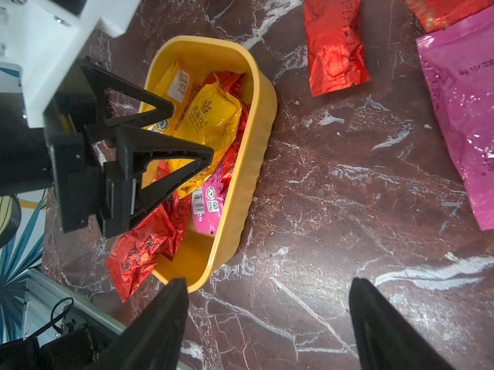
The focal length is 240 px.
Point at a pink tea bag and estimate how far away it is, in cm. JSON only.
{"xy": [493, 107], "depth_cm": 15.6}
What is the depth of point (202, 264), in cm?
28.7
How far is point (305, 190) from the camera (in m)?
0.26
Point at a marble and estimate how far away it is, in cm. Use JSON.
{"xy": [361, 208], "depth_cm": 22.8}
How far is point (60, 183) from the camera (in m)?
0.13
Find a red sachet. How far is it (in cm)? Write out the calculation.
Location: (337, 70)
Edge pixels: (307, 45), (361, 38)
Size in pixels = sqrt((361 - 307)^2 + (45 - 38)^2) = 54 px
Real size ≈ 4.8 cm
Depth = focal length * real size / size in pixels = 240 * 4.8 / 54 = 21.3 cm
